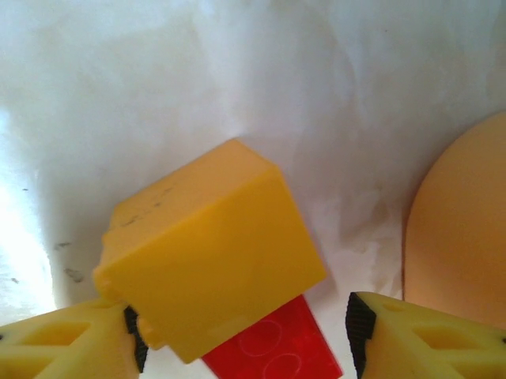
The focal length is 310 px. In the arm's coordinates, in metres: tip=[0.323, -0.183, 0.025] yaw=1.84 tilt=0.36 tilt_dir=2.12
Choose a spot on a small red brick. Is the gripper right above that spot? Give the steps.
Small red brick: at (277, 350)
Where the gripper would land: (250, 305)
Error right in the image ≈ 0.006 m
Error up in the image ≈ -0.010 m
Image right, in the arm's axes = (cos(yaw), sin(yaw)) = (cos(1.84), sin(1.84)) = (-0.266, 0.964)
Image up, in the arm's axes = (-sin(yaw), cos(yaw)) = (-0.964, -0.266)
Move = error right · image right + error up · image up = 0.006 · (-0.266, 0.964) + (-0.010) · (-0.964, -0.266) = (0.008, 0.008) m
New position = tip + move = (0.323, -0.183) + (0.008, 0.008) = (0.331, -0.175) m
Length of the move = √(0.008² + 0.008²) = 0.011 m
Lined up (within 0.02 m)? 0.011 < 0.02, so yes
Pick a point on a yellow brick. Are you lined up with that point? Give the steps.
Yellow brick: at (209, 253)
Where the gripper would land: (250, 305)
Error right in the image ≈ -0.015 m
Error up in the image ≈ 0.032 m
Image right, in the arm's axes = (cos(yaw), sin(yaw)) = (cos(1.84), sin(1.84)) = (-0.266, 0.964)
Image up, in the arm's axes = (-sin(yaw), cos(yaw)) = (-0.964, -0.266)
Move = error right · image right + error up · image up = -0.015 · (-0.266, 0.964) + 0.032 · (-0.964, -0.266) = (-0.027, -0.023) m
New position = tip + move = (0.323, -0.183) + (-0.027, -0.023) = (0.296, -0.206) m
Length of the move = √((-0.027)² + (-0.023)²) = 0.035 m
Lined up (within 0.02 m)? 0.035 ≥ 0.02, so no
